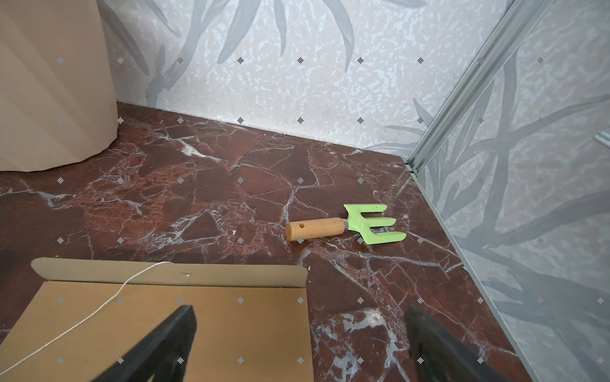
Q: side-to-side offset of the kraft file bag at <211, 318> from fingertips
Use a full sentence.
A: The left-right offset of the kraft file bag at <211, 318> with respect to the end effector is 8.3 cm left.
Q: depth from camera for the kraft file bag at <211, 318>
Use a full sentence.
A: From where the picture was taken, the kraft file bag at <211, 318> is about 20.3 cm away.
